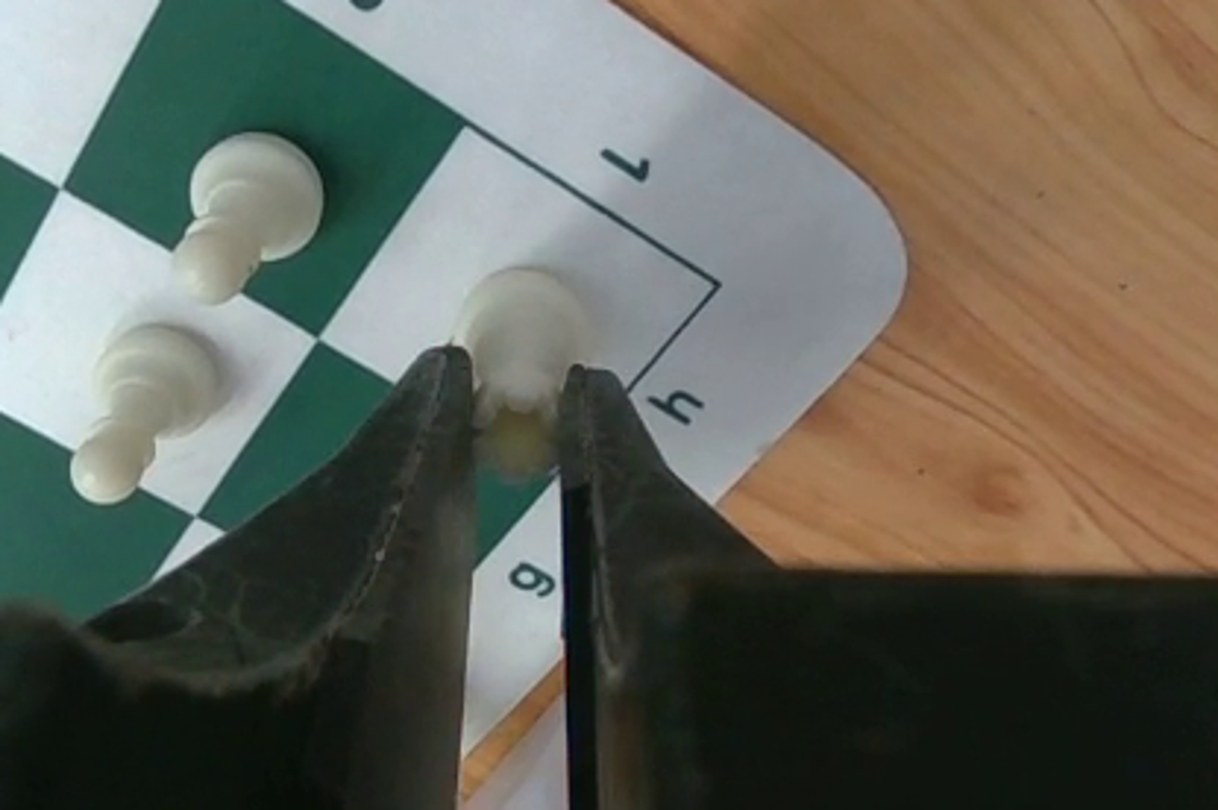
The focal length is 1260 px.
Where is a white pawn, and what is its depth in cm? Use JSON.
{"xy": [256, 183], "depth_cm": 14.7}
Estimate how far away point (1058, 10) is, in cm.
14.1
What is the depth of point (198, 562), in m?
0.088
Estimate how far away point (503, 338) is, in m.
0.156
